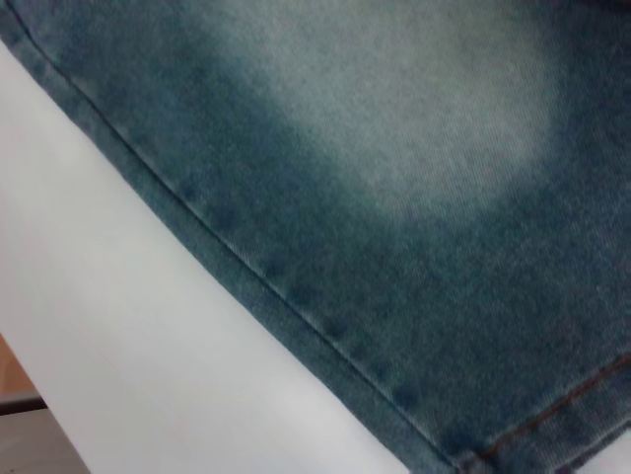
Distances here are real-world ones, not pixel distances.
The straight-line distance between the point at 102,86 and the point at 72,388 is 13cm.
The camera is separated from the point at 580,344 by 19cm.
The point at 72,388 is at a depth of 26cm.
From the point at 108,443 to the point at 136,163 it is 12cm.
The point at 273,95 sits 24cm from the camera.
